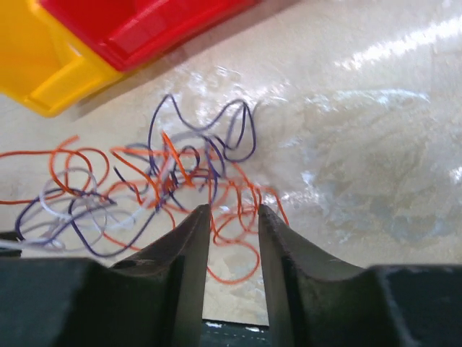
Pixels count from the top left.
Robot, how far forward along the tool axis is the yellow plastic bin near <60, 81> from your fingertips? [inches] About 5.3 inches
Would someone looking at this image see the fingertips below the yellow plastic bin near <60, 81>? Yes
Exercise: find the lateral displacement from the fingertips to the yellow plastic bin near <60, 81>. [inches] Left: 5.9 inches
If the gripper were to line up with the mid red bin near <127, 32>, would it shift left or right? Left
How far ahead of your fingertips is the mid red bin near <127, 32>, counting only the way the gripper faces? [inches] About 4.7 inches
